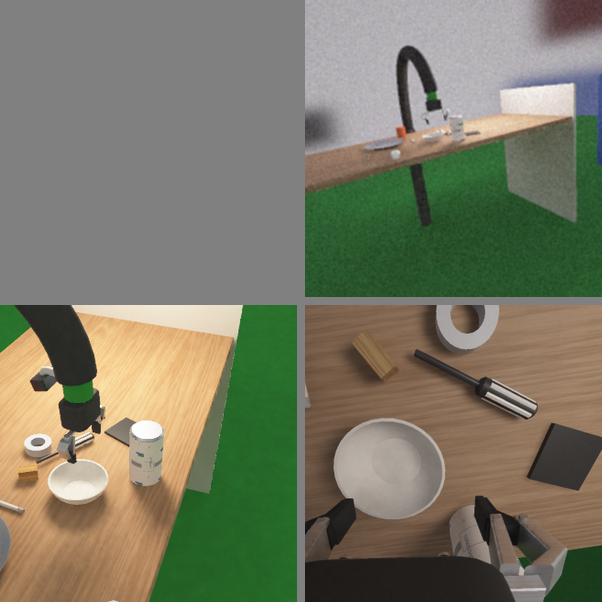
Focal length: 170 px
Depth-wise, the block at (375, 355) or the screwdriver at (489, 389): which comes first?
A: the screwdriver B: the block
B
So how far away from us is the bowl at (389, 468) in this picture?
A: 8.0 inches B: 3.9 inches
A
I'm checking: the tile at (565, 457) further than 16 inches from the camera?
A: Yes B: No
B
